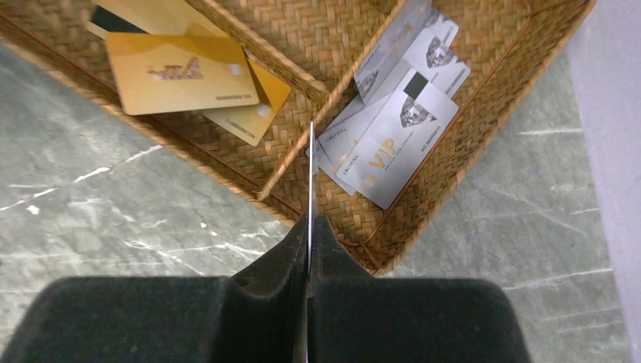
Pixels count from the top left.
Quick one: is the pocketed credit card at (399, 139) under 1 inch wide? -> no
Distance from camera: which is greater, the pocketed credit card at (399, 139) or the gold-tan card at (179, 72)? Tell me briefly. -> The pocketed credit card is further.
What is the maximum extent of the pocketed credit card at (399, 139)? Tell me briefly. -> That's around 4.1 inches.
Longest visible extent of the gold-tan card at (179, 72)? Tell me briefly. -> close to 3.3 inches
